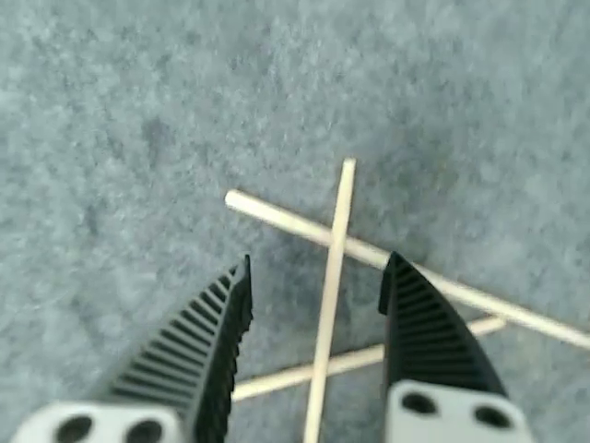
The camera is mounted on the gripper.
(1) Estimate depth: the surface at (x=507, y=334). In centimetres, please. Roughly is fine.
Solution: 19
(2) Estimate depth: the surface at (x=295, y=77). In centimetres, please. Roughly is fine.
Solution: 16
(3) Estimate depth: the surface at (x=477, y=200). In centimetres, please. Roughly is fine.
Solution: 18
(4) Estimate depth: the surface at (x=349, y=293). In centimetres, please. Roughly is fine.
Solution: 17
(5) Estimate depth: the surface at (x=307, y=360). In centimetres, please. Roughly is fine.
Solution: 17
(6) Estimate depth: the surface at (x=300, y=105). In centimetres, please. Roughly is fine.
Solution: 16
(7) How far does the camera sit from the surface at (x=218, y=196)? In centimetres, please. Roughly is fine.
Solution: 16
(8) The surface at (x=300, y=105) to the surface at (x=507, y=334), how far? In centimetres, please. Roughly is fine.
Solution: 14
